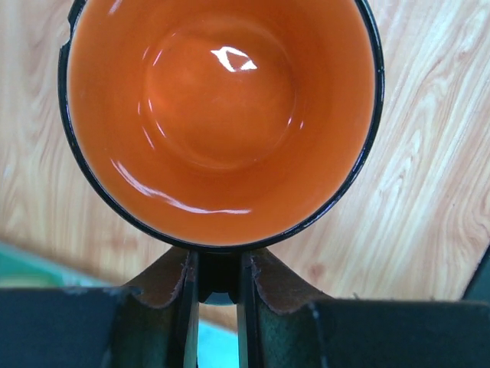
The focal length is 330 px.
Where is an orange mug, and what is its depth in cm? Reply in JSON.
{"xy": [220, 92], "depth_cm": 12.3}
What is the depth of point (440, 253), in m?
0.255
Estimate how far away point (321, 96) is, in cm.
10.9
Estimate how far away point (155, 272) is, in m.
0.087
